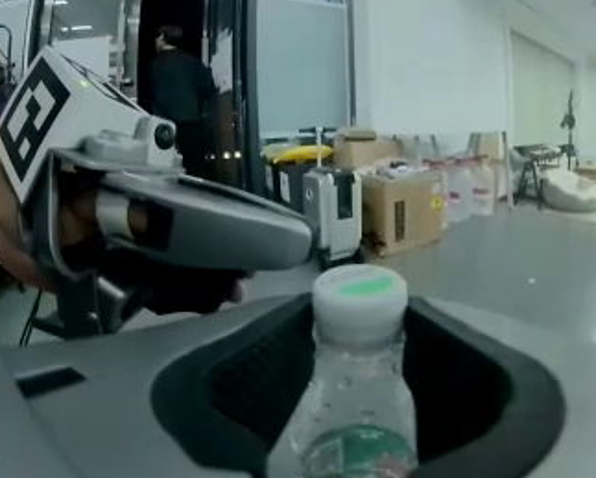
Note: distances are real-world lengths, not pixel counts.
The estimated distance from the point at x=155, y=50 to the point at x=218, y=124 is 2.5 ft.
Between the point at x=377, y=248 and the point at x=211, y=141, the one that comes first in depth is the point at x=377, y=248.
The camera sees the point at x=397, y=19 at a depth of 6.0 ft.
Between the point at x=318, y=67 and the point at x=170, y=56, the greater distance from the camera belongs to the point at x=318, y=67.
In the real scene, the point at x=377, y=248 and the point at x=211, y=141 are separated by 4.9 ft, point to point.
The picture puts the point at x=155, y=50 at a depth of 5.7 ft.
